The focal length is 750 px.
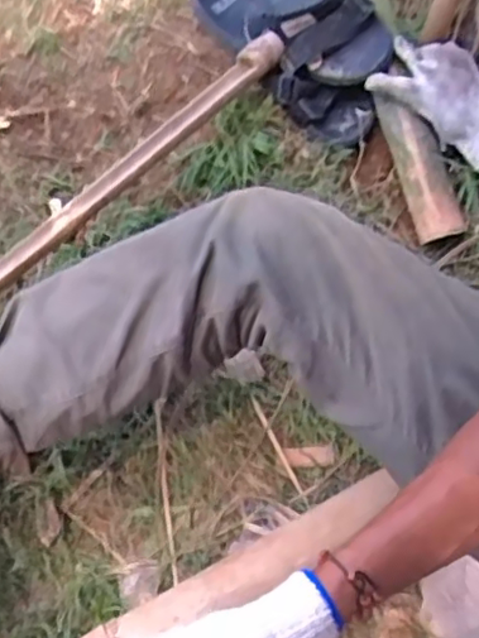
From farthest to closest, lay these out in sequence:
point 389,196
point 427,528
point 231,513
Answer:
point 389,196
point 231,513
point 427,528

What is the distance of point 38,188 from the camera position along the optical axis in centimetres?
94.7

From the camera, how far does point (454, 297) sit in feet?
1.967

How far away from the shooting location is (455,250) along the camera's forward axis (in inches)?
35.51

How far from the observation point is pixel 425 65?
895 millimetres

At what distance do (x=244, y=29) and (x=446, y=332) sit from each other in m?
0.555

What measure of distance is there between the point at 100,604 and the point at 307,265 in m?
0.449

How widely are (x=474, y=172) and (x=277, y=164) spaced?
241mm

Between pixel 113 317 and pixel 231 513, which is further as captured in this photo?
pixel 231 513

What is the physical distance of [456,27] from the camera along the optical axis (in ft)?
3.120

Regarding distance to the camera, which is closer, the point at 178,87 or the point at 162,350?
the point at 162,350

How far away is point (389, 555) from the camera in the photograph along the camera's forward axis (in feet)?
1.568

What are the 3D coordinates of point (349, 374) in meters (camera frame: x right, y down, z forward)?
(0.090, 0.046, 0.605)

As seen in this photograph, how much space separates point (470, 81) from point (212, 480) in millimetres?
557

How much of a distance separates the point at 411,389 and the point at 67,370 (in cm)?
28.8

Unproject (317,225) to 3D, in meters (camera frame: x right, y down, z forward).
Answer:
(0.063, -0.073, 0.602)

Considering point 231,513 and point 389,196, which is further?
point 389,196

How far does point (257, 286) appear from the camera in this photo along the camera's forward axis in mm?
592

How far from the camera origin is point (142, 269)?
65.1cm

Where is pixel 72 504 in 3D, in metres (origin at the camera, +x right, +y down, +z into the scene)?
(-0.188, 0.213, 0.864)

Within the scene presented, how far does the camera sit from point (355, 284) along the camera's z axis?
0.588 m

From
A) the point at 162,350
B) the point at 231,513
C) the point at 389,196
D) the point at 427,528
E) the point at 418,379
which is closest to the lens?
the point at 427,528

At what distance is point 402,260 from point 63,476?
0.477m
